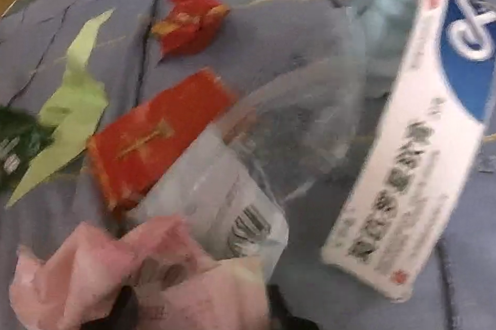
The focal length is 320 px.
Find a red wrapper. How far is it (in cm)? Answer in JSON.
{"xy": [131, 154], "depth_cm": 17.2}
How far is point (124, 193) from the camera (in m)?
0.165
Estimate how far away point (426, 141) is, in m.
0.098
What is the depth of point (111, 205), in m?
0.169
